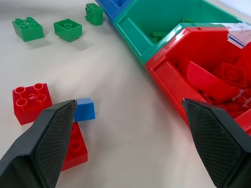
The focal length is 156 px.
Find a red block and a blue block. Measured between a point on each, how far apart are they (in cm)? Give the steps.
Red block: at (31, 101), depth ~ 14.4 cm
Blue block: at (84, 109), depth ~ 14.3 cm
Difference in the image plane ~ 5.1 cm
Depth difference = 14.4 - 14.3 = 0.1 cm
Straight-line distance = sqrt(difference in the image plane**2 + depth difference**2) = sqrt(5.1**2 + 0.1**2) = 5.1 cm
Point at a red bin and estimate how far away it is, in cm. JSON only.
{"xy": [172, 74], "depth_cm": 18.0}
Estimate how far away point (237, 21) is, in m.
0.24
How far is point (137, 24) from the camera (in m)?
0.27
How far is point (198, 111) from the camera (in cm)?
8.4
